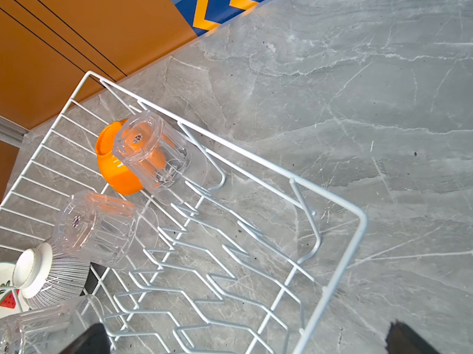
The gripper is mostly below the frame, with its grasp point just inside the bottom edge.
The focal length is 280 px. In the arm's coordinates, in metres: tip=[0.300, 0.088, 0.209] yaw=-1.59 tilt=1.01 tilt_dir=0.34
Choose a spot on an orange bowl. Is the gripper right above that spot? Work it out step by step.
Orange bowl: pixel (116, 173)
Where the gripper would land: (350, 326)
Error right in the image ≈ -0.277 m
Error up in the image ≈ 0.181 m
Image right, in the arm's axes = (cos(yaw), sin(yaw)) = (cos(-1.59), sin(-1.59)) = (-0.019, -1.000)
Image up, in the arm's axes = (-sin(yaw), cos(yaw)) = (1.000, -0.019)
Move = error right × image right + error up × image up = -0.277 × (-0.019, -1.000) + 0.181 × (1.000, -0.019) = (0.186, 0.274) m
Target = tip + move = (0.300, 0.088) + (0.186, 0.274) = (0.486, 0.362) m
Length of the move = √(0.186² + 0.274²) = 0.331 m
Lined up (within 0.02 m)? 0.331 ≥ 0.02, so no
